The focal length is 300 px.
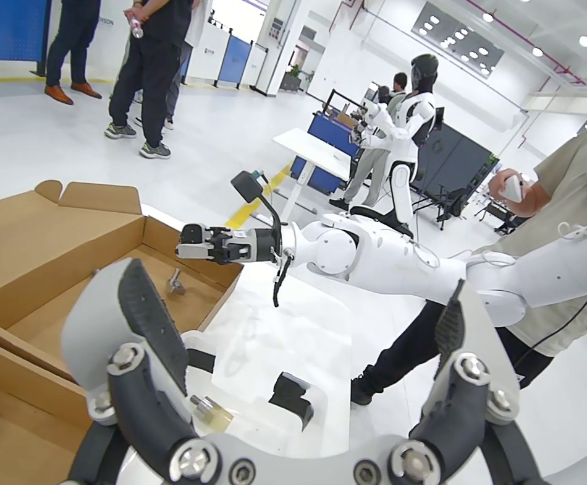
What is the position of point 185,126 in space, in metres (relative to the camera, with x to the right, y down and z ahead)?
(-1.189, -1.268, 3.353)

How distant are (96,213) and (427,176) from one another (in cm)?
438.5

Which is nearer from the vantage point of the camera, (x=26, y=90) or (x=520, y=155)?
(x=26, y=90)

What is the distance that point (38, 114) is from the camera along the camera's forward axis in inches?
85.54

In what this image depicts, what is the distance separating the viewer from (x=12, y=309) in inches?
13.83

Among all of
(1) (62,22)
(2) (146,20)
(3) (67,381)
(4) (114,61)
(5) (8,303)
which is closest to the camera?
(3) (67,381)

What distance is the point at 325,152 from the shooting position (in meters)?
2.32

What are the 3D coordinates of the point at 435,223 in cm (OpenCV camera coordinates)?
(204.8, -28.4, 422.2)

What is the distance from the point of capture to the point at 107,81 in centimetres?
341.0

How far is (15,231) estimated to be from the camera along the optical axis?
0.47 meters

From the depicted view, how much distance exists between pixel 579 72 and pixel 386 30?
370.1cm

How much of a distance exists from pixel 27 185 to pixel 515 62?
766.7 centimetres

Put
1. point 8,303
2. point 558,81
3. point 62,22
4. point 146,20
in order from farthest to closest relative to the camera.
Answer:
point 558,81 > point 62,22 > point 146,20 > point 8,303

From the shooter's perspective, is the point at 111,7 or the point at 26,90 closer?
the point at 26,90

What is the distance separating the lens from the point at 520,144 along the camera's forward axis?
5848 millimetres

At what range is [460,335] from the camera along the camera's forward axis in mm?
91

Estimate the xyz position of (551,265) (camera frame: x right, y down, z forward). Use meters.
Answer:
(0.389, 0.032, 0.418)

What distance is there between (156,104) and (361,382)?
2285 millimetres

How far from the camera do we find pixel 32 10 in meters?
2.35

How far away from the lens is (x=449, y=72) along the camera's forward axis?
5.82 metres

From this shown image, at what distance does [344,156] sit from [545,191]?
196.7 centimetres

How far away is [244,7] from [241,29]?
32.9cm

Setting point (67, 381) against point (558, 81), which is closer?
point (67, 381)
